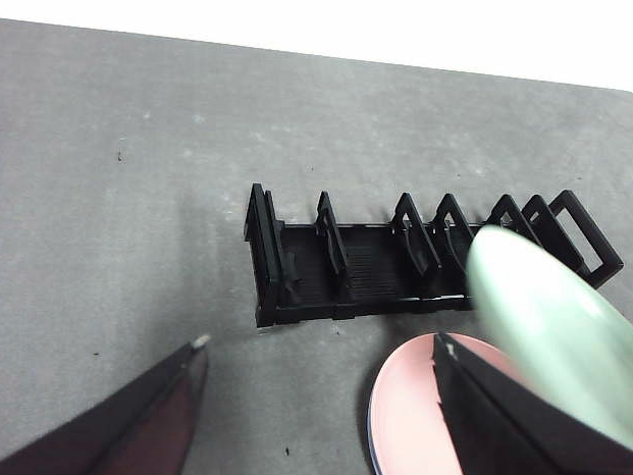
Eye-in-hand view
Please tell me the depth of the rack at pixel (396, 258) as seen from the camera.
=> Looks like 20.8 in.
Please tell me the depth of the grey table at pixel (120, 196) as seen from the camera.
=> Looks like 20.1 in.
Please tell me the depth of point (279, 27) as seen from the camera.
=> Looks like 29.2 in.
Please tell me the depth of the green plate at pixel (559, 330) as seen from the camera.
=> Looks like 13.0 in.
